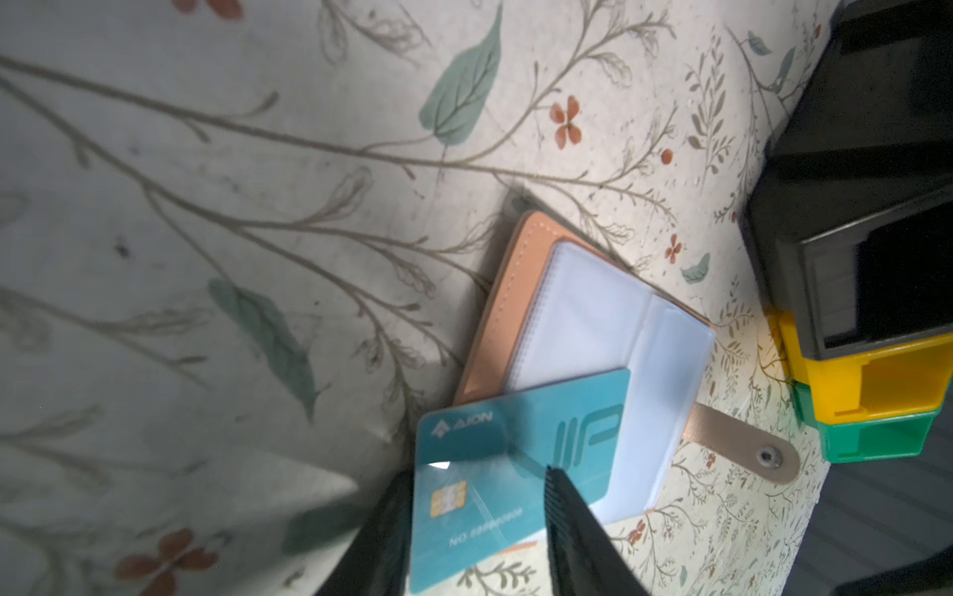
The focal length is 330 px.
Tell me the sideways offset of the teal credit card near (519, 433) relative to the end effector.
Right by 1.4 centimetres
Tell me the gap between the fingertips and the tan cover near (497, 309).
4.8 centimetres
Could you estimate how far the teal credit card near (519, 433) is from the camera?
10.5 centimetres
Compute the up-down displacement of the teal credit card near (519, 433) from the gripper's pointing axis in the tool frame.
Up by 0.5 centimetres
